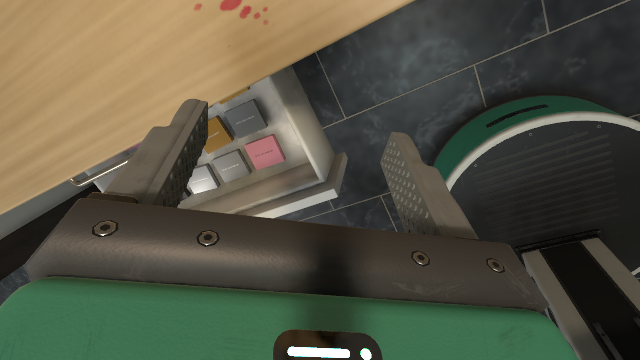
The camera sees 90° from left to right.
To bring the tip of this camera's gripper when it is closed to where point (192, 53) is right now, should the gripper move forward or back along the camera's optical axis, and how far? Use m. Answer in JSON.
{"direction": "forward", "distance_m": 0.091}

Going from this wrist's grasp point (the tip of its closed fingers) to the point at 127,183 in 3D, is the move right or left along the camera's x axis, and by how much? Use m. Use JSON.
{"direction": "left", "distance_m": 0.048}

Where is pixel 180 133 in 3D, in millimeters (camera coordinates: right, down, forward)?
(-54, -18, 123)

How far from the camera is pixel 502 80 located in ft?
3.08

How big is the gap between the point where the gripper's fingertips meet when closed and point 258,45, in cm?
11.7

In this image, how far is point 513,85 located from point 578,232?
441mm

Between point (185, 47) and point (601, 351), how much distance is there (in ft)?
2.75

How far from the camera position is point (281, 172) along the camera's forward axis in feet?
2.27

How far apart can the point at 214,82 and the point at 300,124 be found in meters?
0.28

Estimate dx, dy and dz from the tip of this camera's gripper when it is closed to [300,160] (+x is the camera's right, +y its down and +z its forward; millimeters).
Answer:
(-31, -18, 508)

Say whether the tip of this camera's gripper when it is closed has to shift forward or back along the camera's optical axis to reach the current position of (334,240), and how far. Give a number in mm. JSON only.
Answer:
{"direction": "back", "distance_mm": 85}

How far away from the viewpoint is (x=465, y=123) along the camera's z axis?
0.93 meters

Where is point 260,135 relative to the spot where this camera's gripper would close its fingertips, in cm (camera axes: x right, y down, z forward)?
(-11.3, -6.9, 49.8)

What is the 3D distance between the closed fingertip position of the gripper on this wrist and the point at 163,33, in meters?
0.17

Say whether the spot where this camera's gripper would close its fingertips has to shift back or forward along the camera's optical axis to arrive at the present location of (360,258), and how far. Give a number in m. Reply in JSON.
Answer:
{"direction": "back", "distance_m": 0.088}

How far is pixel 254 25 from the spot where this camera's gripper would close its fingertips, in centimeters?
12.2

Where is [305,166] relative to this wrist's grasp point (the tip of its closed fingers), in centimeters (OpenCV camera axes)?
(-2.0, -0.4, 49.0)

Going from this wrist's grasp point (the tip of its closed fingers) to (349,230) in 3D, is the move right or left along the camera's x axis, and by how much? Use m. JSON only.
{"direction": "right", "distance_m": 0.017}

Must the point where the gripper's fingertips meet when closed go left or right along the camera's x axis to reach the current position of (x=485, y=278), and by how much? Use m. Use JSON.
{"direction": "right", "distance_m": 0.050}

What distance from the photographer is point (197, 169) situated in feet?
2.33
